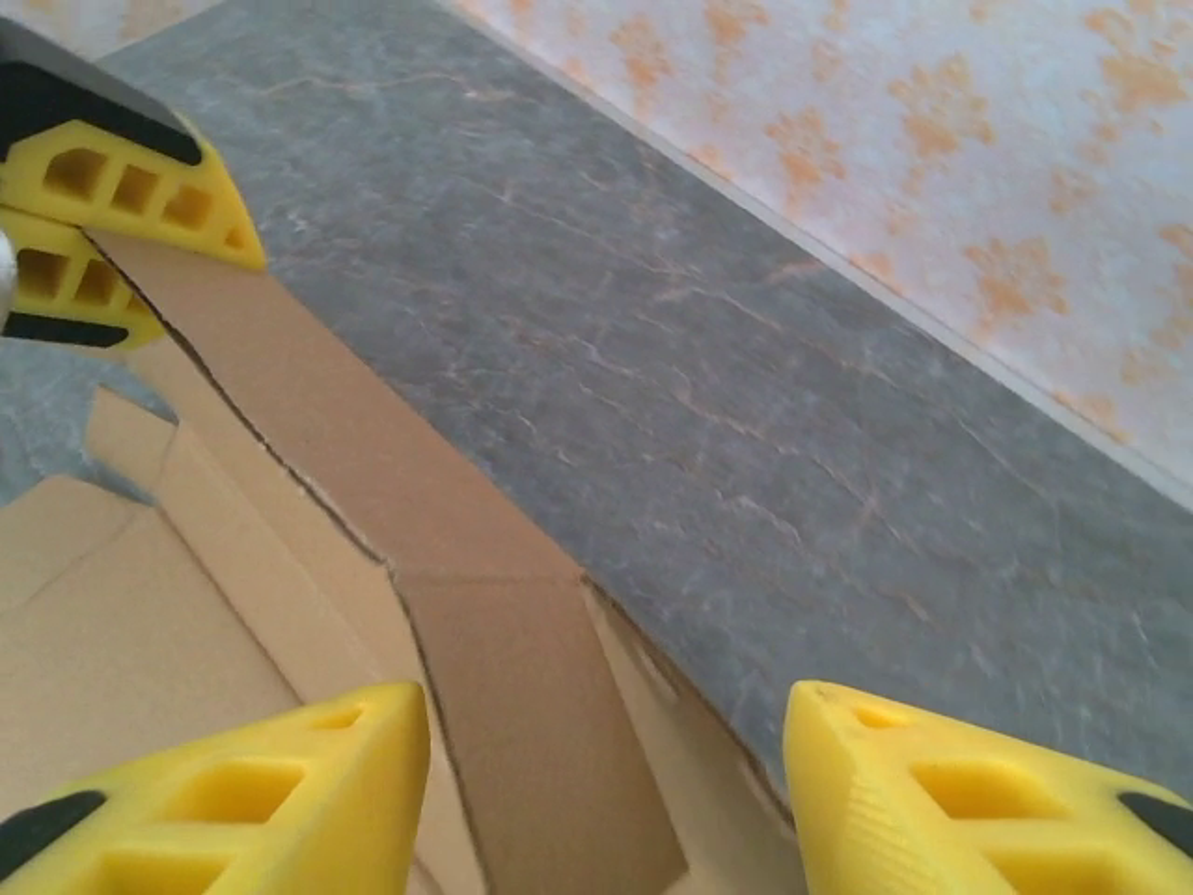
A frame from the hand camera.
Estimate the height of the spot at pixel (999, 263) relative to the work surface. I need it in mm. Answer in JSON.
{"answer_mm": 41}
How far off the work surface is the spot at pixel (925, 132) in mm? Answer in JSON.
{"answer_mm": 84}
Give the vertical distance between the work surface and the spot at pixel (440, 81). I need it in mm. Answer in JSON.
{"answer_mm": 0}
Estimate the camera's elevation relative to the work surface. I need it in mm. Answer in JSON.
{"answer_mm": 330}
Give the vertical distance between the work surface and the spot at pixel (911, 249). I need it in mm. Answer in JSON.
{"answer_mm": 17}
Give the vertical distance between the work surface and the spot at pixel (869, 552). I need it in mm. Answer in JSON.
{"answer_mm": 0}
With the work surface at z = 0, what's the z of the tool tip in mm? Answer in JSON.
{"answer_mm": 232}
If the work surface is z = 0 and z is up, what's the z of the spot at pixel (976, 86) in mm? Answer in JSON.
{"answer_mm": 117}
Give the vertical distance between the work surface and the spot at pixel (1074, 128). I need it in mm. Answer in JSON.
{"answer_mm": 120}
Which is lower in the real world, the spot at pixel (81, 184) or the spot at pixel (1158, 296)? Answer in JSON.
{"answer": "spot at pixel (1158, 296)"}
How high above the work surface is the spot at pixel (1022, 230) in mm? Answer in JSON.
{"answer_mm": 64}
